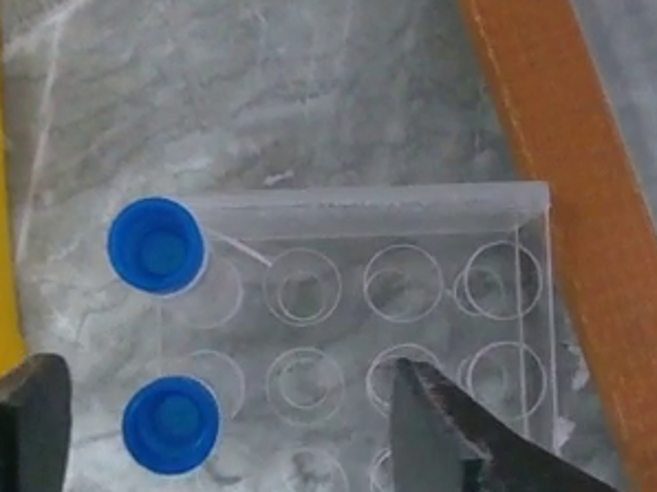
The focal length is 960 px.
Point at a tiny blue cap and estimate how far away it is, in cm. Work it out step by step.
Pixel: (168, 426)
Endpoints: (122, 426), (219, 426)
Size in the image = 219 - 122 = 97 px
Physical size ≈ 1.3 cm
Depth = focal length × physical size / size in the image = 960 × 1.3 / 97 = 12.9 cm
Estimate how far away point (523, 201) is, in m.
0.190
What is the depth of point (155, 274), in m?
0.132
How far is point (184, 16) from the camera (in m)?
0.221
